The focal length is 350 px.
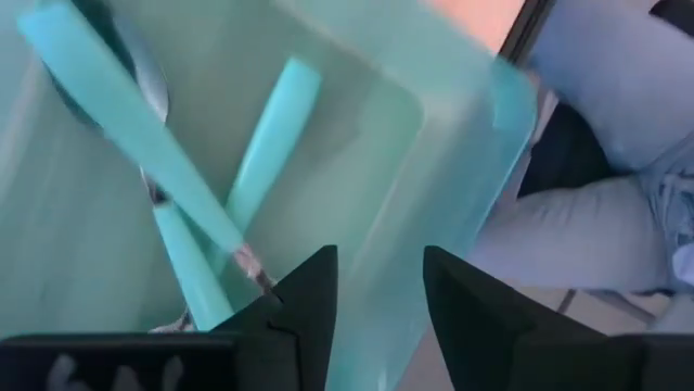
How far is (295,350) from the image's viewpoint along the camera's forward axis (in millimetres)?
56

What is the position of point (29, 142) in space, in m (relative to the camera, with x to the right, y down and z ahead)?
(-0.131, -0.023, 0.142)

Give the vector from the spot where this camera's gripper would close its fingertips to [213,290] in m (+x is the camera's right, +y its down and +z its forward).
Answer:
(-0.076, 0.025, 0.059)

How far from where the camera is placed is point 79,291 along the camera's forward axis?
0.538ft

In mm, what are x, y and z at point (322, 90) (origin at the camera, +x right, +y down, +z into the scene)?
(-14, -55, 180)

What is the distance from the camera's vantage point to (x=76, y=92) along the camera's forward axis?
4.90 inches

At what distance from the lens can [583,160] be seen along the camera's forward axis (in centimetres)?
69.3

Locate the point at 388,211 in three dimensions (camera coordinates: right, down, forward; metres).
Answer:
(0.024, 0.008, 0.217)

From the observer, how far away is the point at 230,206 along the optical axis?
17.5 cm

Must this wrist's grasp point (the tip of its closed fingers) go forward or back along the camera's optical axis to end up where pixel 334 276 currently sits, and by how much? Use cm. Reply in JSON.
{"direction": "back", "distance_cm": 1.9}

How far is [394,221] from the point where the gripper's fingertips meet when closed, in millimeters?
111

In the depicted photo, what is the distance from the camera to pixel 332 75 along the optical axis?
0.179 meters

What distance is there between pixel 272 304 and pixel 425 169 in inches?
6.49

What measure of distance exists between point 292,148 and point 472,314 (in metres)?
0.131

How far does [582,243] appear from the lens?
2.058 ft

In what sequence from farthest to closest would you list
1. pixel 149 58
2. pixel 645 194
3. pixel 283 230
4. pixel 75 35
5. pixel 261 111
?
pixel 645 194, pixel 283 230, pixel 261 111, pixel 149 58, pixel 75 35

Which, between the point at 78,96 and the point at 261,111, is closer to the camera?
the point at 78,96

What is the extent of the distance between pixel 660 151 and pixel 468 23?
624mm

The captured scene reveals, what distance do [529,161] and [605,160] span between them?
13.7 centimetres

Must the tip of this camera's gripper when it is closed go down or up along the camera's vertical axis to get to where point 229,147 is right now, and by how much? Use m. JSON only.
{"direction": "up", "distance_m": 0.044}

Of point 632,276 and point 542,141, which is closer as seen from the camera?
point 632,276

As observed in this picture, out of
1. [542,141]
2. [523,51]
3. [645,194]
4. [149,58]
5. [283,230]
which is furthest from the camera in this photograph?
[542,141]

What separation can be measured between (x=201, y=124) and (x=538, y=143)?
0.775m

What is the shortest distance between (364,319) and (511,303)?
6.95 inches

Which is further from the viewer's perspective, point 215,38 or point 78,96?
point 215,38

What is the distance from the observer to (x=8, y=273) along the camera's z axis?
152 mm

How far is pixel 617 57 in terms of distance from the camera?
578 millimetres
